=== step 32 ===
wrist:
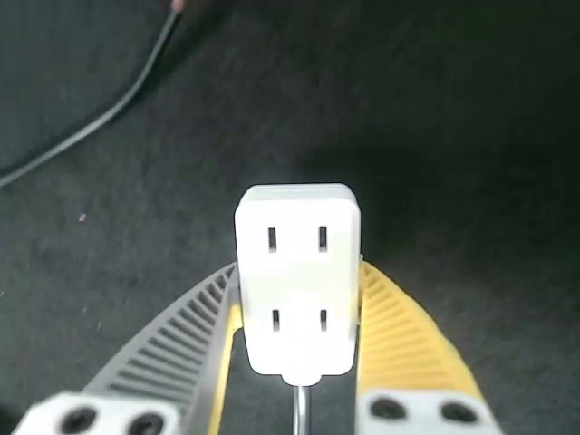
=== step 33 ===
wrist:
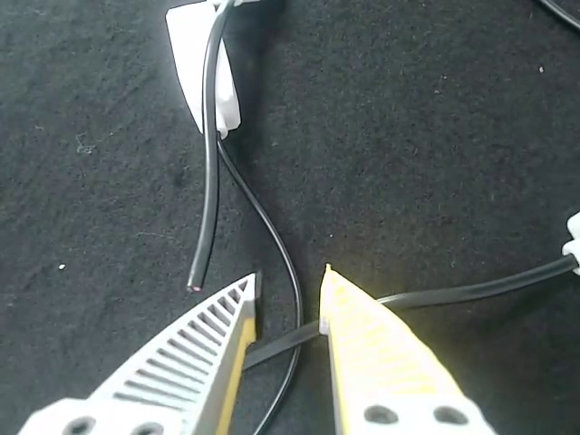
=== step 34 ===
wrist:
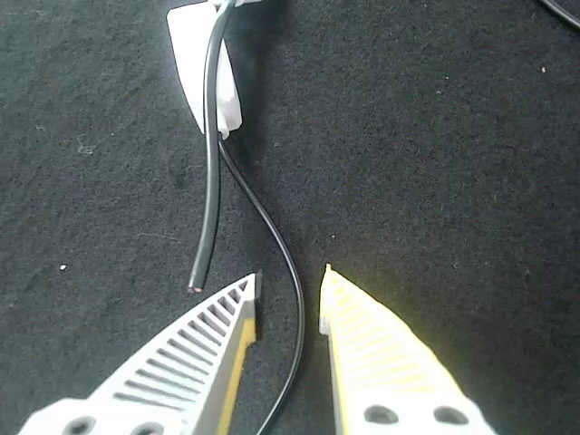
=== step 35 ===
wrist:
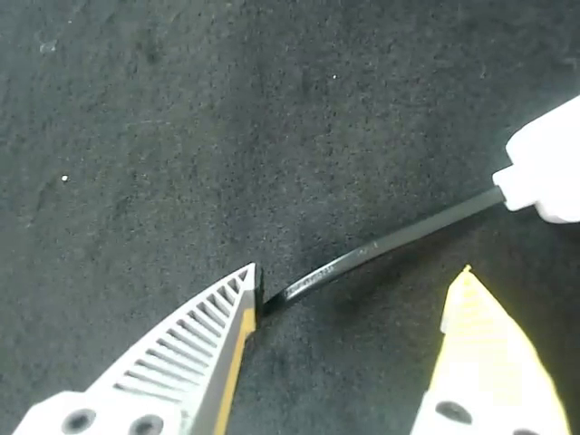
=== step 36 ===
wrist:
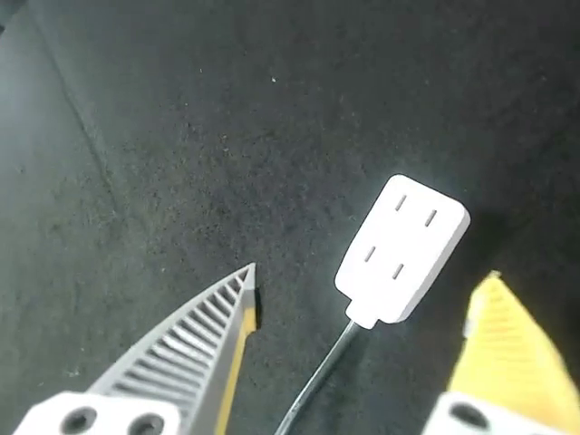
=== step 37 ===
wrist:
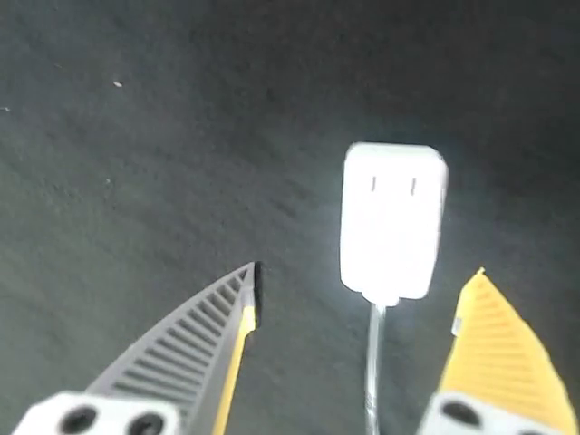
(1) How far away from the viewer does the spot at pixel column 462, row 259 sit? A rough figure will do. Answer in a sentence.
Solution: The camera is 15 cm from the spot at pixel column 462, row 259.
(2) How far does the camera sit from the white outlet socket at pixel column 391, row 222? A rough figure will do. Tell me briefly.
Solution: Maybe 14 cm.
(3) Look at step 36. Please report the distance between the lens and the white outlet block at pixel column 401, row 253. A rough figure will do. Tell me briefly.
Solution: Approximately 14 cm.
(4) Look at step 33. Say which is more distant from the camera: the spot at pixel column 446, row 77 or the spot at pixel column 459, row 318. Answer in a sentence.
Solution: The spot at pixel column 446, row 77 is the farther one.
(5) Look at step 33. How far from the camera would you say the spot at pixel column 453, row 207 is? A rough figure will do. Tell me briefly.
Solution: About 15 cm.
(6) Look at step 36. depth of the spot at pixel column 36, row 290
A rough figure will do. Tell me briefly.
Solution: 27 cm.
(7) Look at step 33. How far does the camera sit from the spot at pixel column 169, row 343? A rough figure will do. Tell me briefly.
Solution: Maybe 9 cm.
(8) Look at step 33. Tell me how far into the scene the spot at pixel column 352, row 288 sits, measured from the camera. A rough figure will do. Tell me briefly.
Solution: Somewhere near 12 cm.
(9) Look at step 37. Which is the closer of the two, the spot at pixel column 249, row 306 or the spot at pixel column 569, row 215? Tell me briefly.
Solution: The spot at pixel column 249, row 306, it seems.
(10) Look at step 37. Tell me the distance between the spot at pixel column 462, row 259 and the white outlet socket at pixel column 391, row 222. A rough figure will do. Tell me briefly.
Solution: 3 cm
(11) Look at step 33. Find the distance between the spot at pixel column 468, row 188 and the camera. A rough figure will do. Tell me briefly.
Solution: Looks like 15 cm.
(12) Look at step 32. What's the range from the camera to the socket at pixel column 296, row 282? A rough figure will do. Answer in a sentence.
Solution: That's 11 cm.
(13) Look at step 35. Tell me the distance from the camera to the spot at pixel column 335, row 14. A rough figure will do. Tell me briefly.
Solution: Depth: 13 cm.
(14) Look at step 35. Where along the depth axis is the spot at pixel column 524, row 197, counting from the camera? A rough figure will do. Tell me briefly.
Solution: 11 cm or so.
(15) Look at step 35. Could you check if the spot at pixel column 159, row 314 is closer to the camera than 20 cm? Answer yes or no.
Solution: Yes.
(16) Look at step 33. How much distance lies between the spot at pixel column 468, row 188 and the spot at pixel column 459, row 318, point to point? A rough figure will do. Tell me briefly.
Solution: Roughly 5 cm in a straight line.
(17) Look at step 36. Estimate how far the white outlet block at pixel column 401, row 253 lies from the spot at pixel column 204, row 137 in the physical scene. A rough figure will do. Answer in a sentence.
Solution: It comes to 13 cm.
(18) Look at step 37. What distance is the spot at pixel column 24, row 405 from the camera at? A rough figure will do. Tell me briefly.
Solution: 23 cm, roughly.
